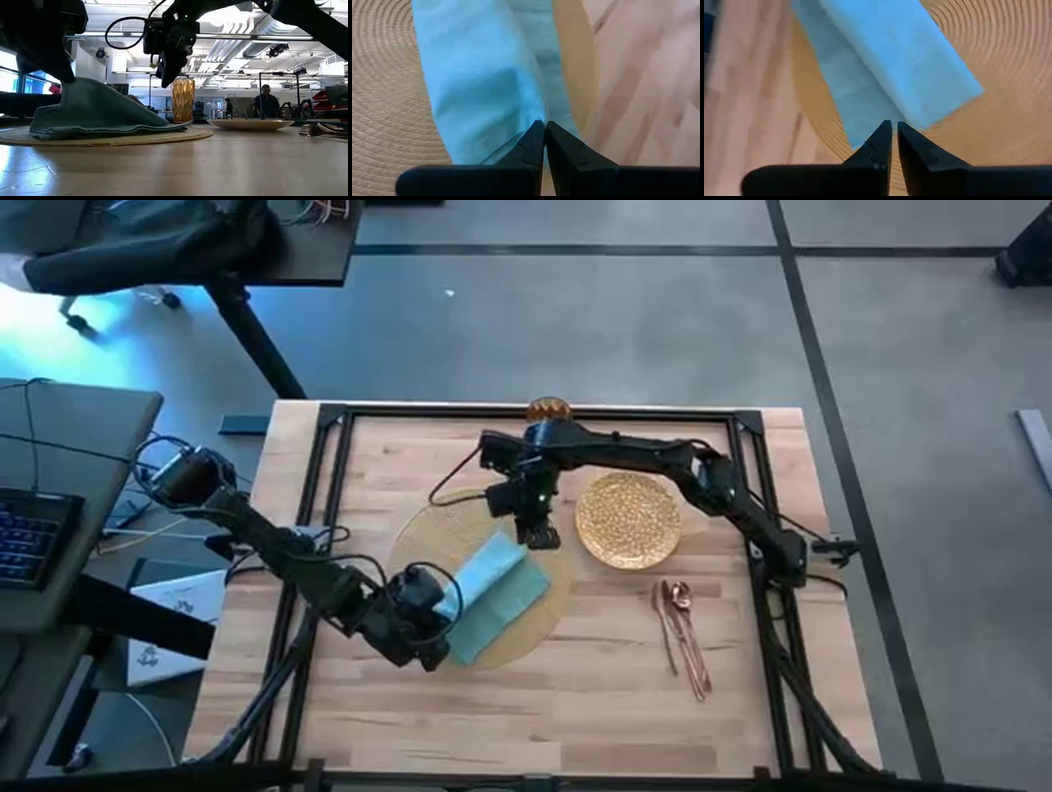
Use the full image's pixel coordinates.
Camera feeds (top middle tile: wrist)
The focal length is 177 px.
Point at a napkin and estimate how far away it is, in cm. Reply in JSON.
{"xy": [477, 81], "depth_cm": 14.6}
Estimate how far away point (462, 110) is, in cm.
14.9
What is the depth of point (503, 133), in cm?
14.7
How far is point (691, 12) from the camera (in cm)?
31.9
